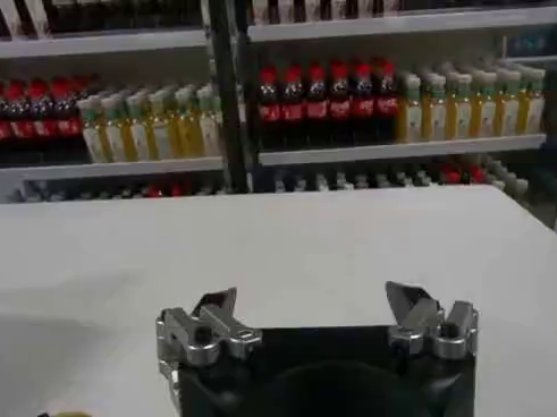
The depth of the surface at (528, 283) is 38.3 centimeters.
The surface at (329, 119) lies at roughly 114.7 centimeters from the camera.
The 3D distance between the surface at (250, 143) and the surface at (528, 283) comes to 85.4 centimeters.
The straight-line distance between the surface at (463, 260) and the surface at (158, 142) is 99.8 centimeters.
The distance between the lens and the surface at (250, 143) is 111.3 centimeters.
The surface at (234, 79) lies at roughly 101.0 centimeters from the camera.
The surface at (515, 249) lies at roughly 44.6 centimeters from the camera.
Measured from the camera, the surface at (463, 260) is 43.5 centimeters away.
